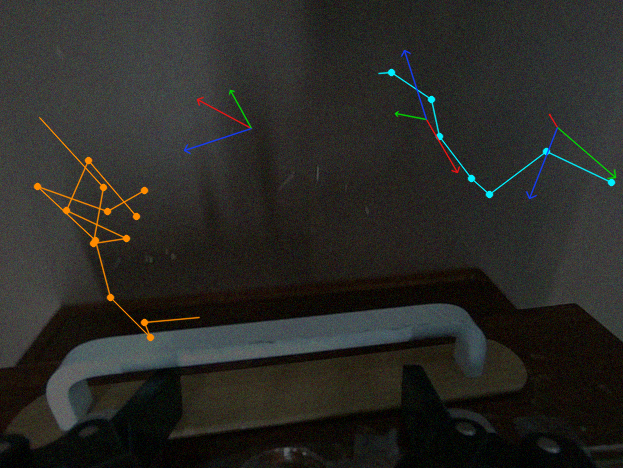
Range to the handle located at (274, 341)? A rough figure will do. Approximately 0.14 metres.
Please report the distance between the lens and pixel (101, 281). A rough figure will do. Approximately 0.29 metres.
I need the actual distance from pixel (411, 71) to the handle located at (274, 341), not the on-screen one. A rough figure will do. Approximately 0.20 metres.
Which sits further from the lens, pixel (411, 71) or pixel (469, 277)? Pixel (469, 277).
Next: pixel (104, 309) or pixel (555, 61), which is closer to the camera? Pixel (555, 61).
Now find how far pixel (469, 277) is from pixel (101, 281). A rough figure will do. Approximately 0.29 metres.
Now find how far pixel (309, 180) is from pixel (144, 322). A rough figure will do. Approximately 0.16 metres.
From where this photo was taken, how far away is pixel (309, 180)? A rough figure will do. Approximately 0.27 metres.
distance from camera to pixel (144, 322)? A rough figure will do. Approximately 0.28 metres.
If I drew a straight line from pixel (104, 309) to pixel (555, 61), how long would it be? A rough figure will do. Approximately 0.37 metres.
